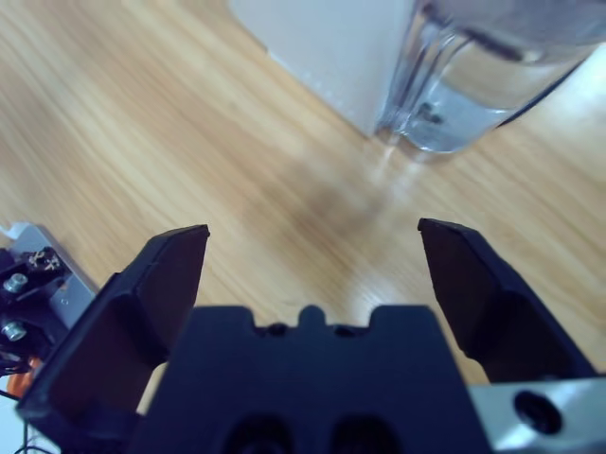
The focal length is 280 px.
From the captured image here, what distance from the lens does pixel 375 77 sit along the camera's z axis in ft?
0.53

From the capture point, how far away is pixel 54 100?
0.28m

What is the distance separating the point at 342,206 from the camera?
0.798 feet

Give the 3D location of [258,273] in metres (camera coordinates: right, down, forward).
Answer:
(-0.047, 0.030, 0.249)

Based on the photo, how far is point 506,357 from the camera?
7.6cm

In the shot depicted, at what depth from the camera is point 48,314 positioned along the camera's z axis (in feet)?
0.83

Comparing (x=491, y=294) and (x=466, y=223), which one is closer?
(x=491, y=294)

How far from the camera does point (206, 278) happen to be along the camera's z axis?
0.25 m

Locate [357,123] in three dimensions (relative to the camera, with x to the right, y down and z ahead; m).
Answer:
(0.039, -0.097, 0.234)

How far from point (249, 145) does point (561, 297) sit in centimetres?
29.0

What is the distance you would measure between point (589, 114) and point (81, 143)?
0.46m

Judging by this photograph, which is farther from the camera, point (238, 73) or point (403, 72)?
point (238, 73)

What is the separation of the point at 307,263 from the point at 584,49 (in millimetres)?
201

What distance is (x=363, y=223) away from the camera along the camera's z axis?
0.24 metres

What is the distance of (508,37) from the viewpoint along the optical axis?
0.10 meters

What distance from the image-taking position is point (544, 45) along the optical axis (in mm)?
96

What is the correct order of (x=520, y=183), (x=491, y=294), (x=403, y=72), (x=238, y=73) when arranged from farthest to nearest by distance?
1. (x=238, y=73)
2. (x=520, y=183)
3. (x=403, y=72)
4. (x=491, y=294)

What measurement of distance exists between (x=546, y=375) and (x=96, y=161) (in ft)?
1.15

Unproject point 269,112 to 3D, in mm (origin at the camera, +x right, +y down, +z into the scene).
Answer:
(-37, -116, 254)

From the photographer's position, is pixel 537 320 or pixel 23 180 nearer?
pixel 537 320

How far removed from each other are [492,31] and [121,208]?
0.30 metres

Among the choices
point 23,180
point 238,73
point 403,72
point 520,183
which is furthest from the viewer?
point 23,180

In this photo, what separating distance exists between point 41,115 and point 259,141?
237 millimetres
